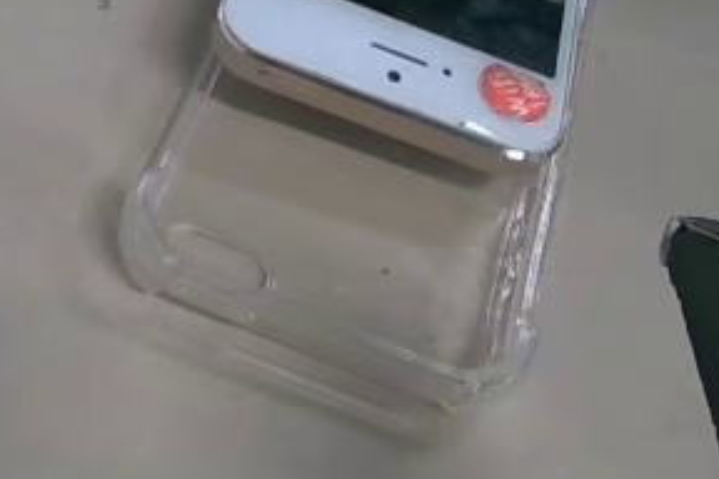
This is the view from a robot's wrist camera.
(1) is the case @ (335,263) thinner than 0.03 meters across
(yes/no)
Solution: no
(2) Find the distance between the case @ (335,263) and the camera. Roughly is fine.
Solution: approximately 14 centimeters
